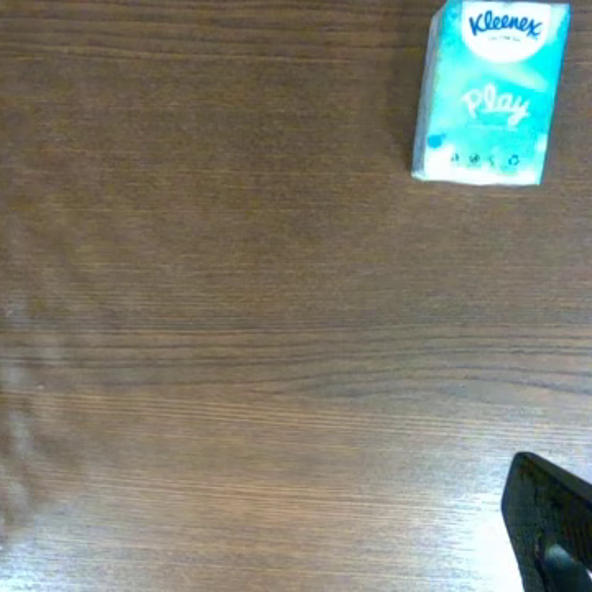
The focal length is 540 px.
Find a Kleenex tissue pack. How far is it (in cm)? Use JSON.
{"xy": [499, 40], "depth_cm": 22.5}
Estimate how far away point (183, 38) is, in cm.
26.3
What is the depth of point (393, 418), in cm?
28.9
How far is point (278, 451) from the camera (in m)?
0.30
